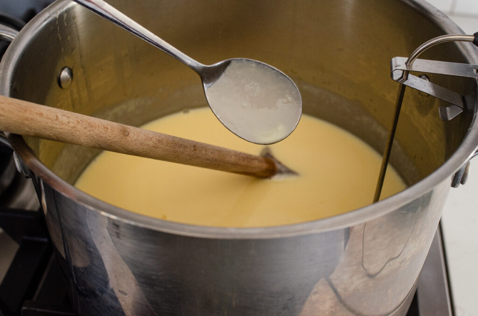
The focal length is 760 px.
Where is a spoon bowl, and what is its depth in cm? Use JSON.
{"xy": [254, 100], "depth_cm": 42.8}
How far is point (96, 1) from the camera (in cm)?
36.6
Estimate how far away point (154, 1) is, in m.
0.46
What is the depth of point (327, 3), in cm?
46.1
